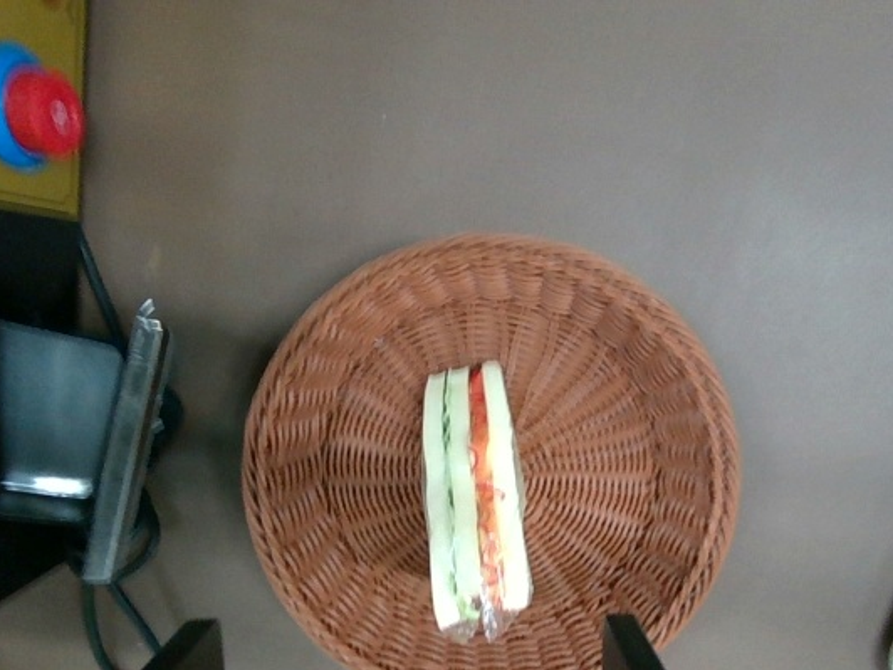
Is the basket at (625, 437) on the left or right of the gripper as seen in the photo? -> right
depth from camera for the basket
I need it in inches. Just the number. -> 16.5
